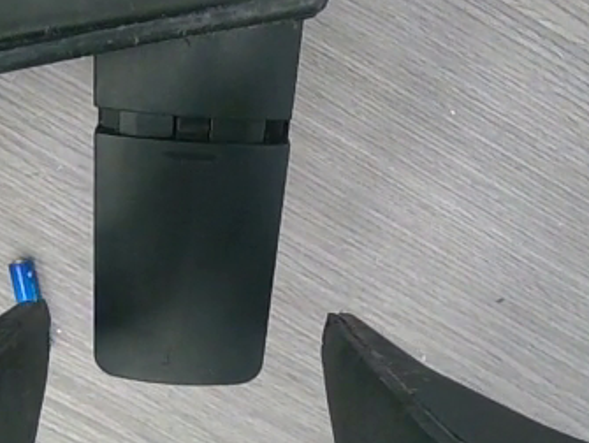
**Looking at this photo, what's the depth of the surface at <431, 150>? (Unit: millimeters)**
Around 310 millimeters.

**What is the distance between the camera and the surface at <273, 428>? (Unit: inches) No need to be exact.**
Depth: 13 inches.

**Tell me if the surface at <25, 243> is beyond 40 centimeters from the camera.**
No.

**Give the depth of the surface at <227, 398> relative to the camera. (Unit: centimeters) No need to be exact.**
32 centimeters, roughly.

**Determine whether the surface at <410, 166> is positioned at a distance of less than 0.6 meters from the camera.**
Yes.

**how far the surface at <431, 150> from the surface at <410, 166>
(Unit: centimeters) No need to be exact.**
1 centimeter or so.

